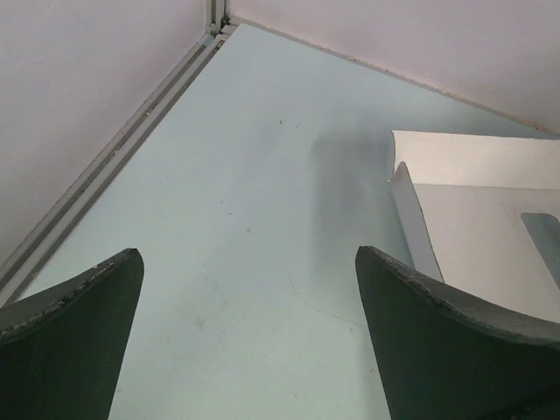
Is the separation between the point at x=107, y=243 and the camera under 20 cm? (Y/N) N
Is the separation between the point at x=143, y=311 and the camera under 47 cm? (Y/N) Y
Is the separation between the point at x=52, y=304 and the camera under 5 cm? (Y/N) N
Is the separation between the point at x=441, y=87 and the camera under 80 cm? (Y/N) Y
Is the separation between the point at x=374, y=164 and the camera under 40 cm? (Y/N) N
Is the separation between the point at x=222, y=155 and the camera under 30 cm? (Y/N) N
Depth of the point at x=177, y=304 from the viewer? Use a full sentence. The distance from the camera to the point at x=177, y=304 is 36.7 cm.
